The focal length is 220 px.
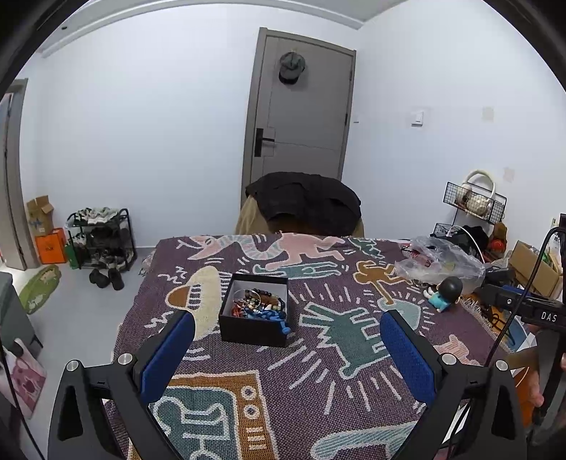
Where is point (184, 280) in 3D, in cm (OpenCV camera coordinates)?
(-22.2, 10.9, 45.2)

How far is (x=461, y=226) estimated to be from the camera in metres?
0.806

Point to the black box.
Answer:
(253,332)

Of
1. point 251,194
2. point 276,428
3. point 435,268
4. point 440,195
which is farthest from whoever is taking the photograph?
point 440,195

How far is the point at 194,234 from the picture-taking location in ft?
6.203

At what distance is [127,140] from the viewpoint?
1.394m

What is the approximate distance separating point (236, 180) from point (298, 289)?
149.3 centimetres

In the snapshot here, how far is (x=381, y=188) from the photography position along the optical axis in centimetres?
143.5

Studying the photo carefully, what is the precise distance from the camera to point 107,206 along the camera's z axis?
1.533m

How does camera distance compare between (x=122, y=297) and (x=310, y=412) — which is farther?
(x=122, y=297)

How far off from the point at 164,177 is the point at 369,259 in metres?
1.673

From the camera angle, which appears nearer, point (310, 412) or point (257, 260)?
point (310, 412)

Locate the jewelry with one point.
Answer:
(258, 305)

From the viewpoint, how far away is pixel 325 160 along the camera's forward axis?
1906 millimetres

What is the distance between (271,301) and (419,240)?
495 mm

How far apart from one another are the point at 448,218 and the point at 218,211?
169.8cm

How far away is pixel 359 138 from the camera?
1.667 m

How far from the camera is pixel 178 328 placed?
8.9 centimetres

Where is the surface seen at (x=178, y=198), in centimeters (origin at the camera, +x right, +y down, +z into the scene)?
(-88.1, -28.1, 171.9)
